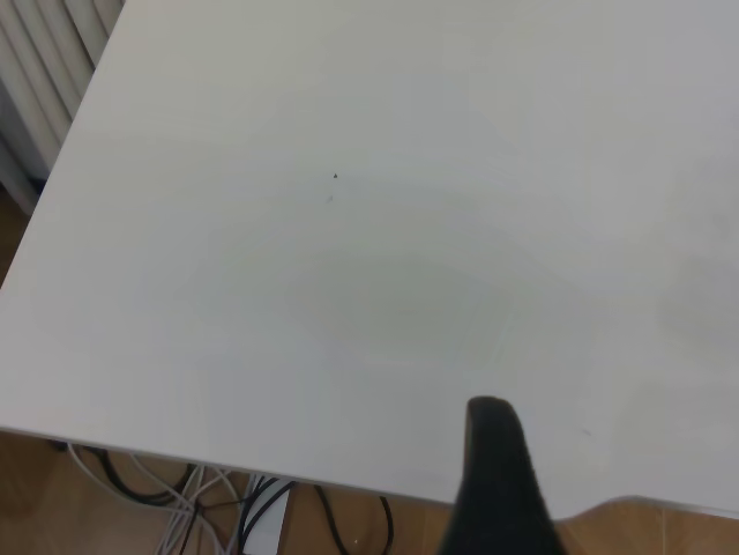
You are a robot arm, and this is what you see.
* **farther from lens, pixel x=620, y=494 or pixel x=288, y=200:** pixel x=288, y=200
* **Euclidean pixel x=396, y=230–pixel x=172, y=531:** 129cm
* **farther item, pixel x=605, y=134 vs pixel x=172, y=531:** pixel x=172, y=531
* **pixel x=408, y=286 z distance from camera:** 53cm
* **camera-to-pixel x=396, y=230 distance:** 55cm
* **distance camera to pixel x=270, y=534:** 156cm
